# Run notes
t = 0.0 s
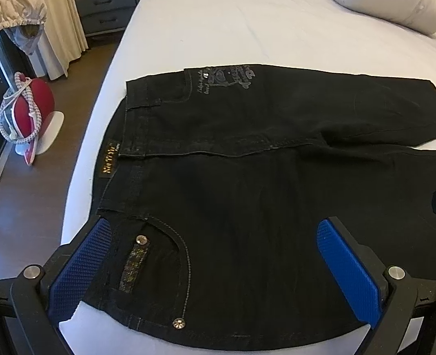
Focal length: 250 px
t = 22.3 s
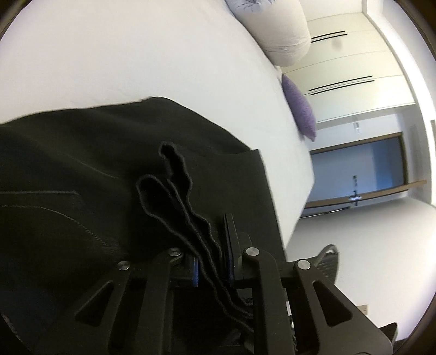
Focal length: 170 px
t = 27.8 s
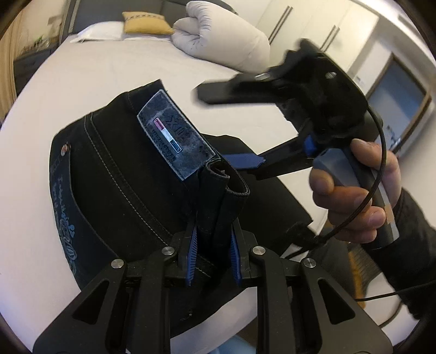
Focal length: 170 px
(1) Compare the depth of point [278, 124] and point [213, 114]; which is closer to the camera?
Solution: Point [213, 114]
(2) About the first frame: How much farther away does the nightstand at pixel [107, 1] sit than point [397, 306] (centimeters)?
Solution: 124.2 centimeters
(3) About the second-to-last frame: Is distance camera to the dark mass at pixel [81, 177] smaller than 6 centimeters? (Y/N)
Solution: N
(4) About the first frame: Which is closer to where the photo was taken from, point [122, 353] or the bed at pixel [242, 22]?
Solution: Point [122, 353]
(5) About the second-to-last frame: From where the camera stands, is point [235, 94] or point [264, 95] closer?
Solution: Point [235, 94]
